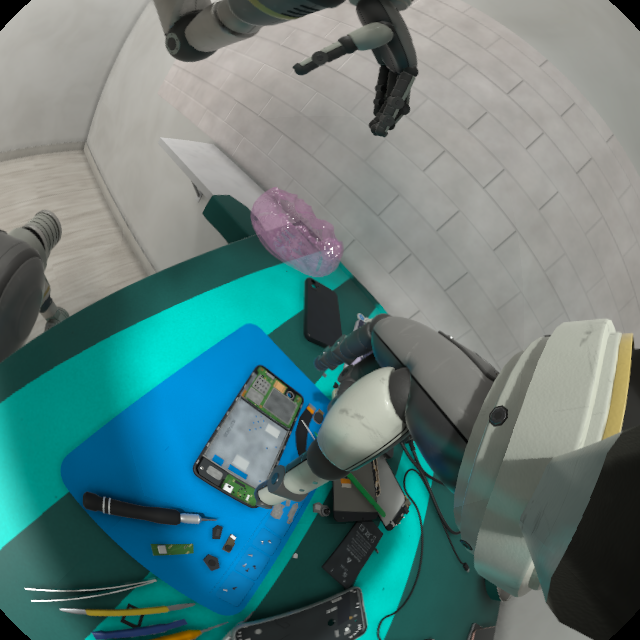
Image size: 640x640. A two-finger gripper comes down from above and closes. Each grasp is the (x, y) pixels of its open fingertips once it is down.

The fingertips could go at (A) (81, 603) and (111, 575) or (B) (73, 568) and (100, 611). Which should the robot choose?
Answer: B

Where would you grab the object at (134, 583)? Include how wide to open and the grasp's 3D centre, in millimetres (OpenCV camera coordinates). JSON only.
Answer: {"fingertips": [[81, 573], [98, 607]], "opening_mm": 31, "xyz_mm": [-168, 198, 53]}

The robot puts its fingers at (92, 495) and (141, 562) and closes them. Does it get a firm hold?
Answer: No

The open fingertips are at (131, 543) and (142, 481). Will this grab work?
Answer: Yes

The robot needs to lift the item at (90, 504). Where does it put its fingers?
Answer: [[148, 492], [148, 533]]

